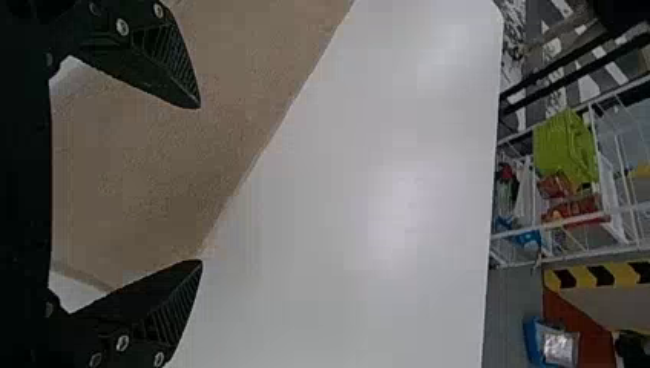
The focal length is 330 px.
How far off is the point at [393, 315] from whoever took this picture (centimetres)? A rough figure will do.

Looks like 38 centimetres.

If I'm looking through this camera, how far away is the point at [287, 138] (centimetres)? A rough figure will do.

Estimated at 39 centimetres.

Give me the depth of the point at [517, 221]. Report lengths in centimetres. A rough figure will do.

Close to 178 centimetres.

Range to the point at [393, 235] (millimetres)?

424 millimetres from the camera.

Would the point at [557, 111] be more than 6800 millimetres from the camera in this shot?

No.

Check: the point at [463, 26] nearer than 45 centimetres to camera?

No.

